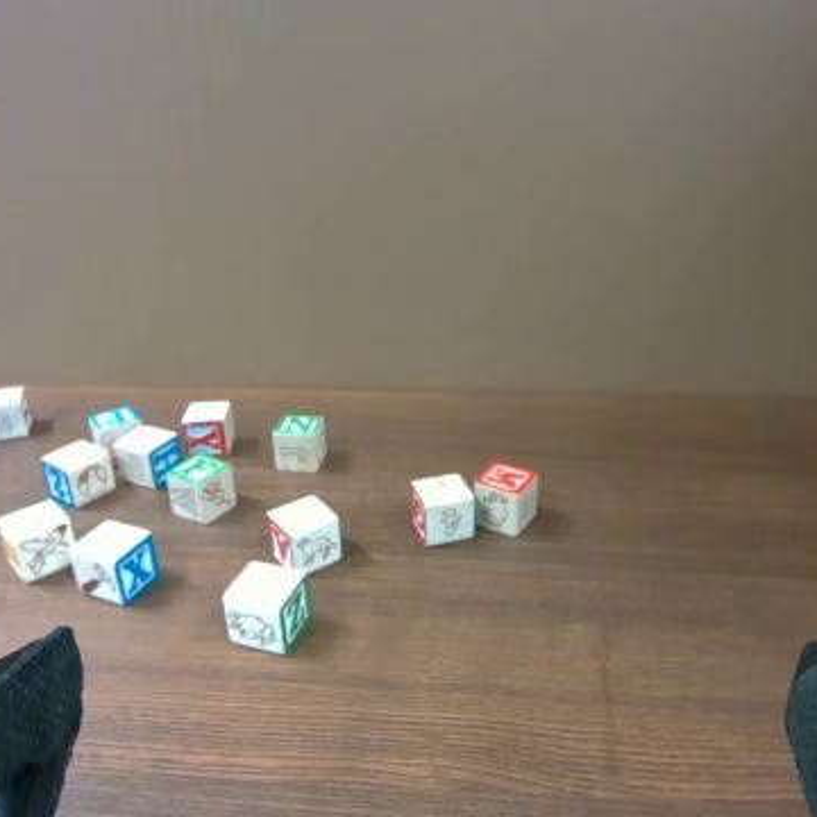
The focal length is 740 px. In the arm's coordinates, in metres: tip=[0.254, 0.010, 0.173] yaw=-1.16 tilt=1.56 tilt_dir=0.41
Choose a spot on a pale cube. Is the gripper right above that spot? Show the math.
Pale cube: at (37, 532)
Spot straight below the gripper: below the picture
Gap right in the picture: about -0.215 m
Gap up in the picture: about 0.254 m
Picture right, in the arm's axes = (cos(yaw), sin(yaw)) = (cos(-1.16), sin(-1.16)) = (0.399, -0.917)
Picture up, in the arm's axes = (-sin(yaw), cos(yaw)) = (0.917, 0.399)
Move = gap right * picture right + gap up * picture up = -0.215 * (0.399, -0.917) + 0.254 * (0.917, 0.399) = (0.147, 0.299) m
Goal = tip + move = (0.254, 0.010) + (0.147, 0.299) = (0.401, 0.309) m
Distance to move = sqrt(0.147^2 + 0.299^2) = 0.333 m
Lined up (within 0.02 m)? 0.333 >= 0.02, so no
